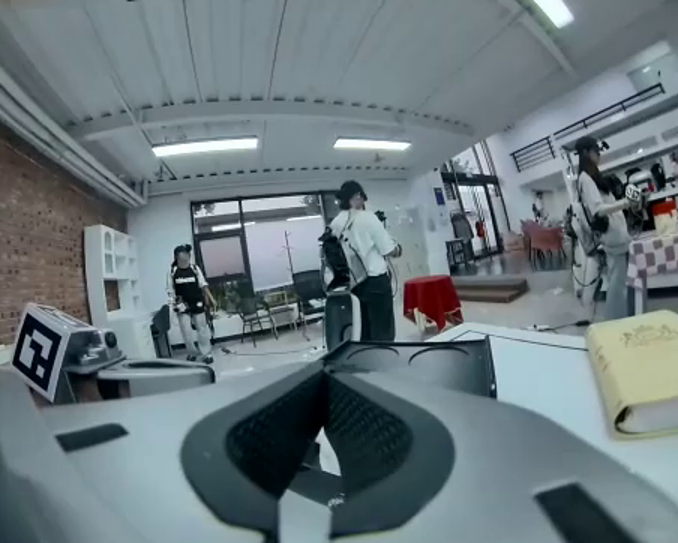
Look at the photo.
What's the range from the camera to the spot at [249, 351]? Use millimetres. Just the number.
3122
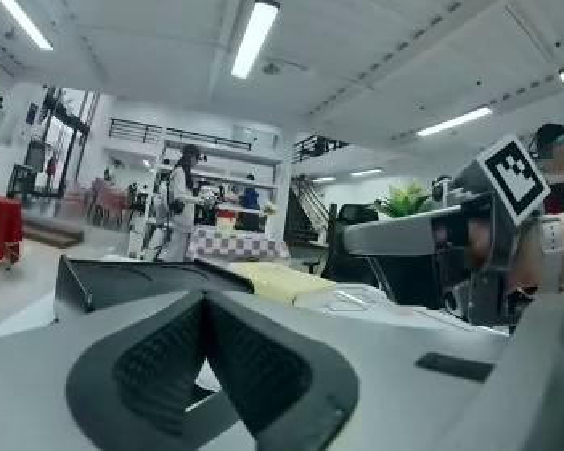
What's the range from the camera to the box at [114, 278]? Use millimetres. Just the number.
263
